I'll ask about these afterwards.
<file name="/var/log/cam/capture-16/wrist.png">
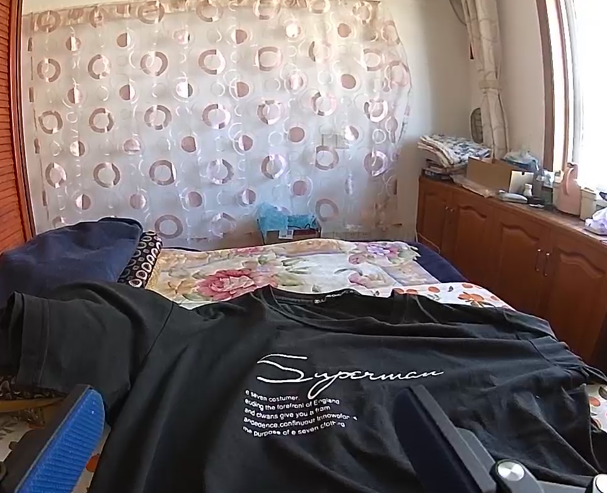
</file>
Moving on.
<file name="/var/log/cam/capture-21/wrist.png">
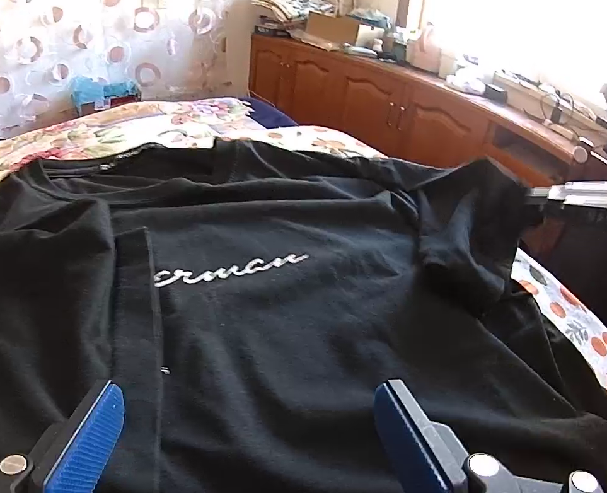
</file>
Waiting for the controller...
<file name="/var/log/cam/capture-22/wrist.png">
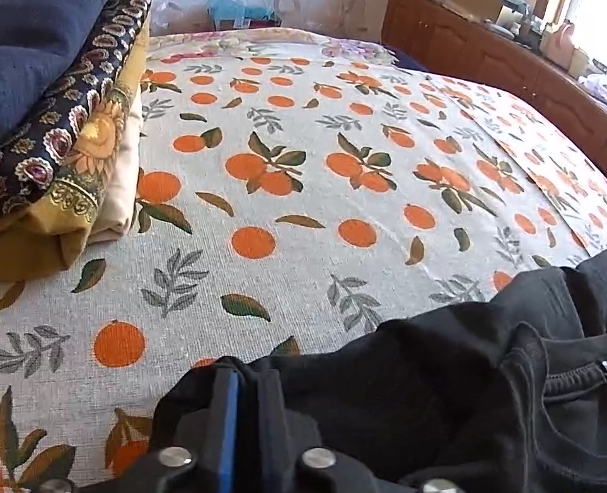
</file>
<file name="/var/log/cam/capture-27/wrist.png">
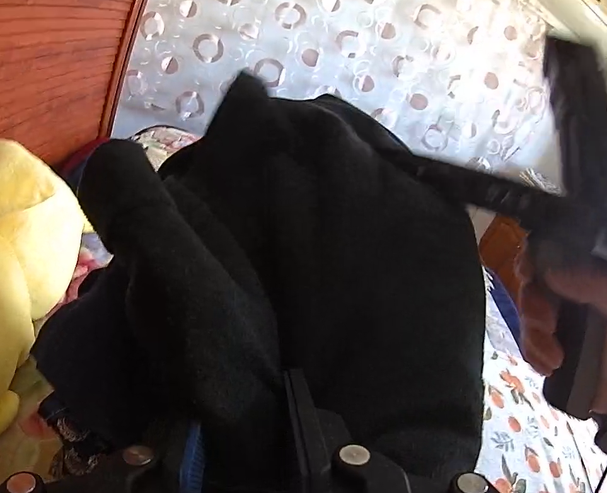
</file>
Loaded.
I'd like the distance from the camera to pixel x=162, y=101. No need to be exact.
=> About 6 ft.
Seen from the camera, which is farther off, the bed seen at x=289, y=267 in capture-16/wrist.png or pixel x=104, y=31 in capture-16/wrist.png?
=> Pixel x=104, y=31 in capture-16/wrist.png.
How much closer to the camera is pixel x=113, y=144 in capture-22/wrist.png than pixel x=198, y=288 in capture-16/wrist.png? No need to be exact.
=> 3 ft.
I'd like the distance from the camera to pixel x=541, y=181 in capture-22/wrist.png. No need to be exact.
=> About 1 ft.
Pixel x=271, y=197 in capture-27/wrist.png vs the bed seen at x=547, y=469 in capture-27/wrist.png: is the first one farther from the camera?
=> No.
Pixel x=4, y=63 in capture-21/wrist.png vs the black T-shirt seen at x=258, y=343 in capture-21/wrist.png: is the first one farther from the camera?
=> Yes.
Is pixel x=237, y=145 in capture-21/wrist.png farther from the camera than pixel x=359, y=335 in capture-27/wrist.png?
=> Yes.
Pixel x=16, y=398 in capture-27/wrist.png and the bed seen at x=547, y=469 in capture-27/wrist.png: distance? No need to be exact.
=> About 2 ft.
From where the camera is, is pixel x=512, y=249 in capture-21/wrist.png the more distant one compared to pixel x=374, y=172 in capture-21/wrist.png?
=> No.
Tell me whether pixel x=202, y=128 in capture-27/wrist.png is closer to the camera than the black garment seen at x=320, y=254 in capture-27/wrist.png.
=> No.
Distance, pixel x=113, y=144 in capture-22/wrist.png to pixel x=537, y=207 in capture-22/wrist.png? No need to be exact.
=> About 1 ft.
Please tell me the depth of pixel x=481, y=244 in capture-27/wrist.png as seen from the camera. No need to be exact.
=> About 8 ft.
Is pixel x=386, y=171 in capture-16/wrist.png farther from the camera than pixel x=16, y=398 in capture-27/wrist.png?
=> Yes.
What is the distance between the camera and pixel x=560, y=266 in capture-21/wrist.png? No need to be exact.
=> About 2 ft.
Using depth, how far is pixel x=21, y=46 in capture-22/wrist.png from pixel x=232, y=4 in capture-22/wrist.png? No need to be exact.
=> About 6 ft.
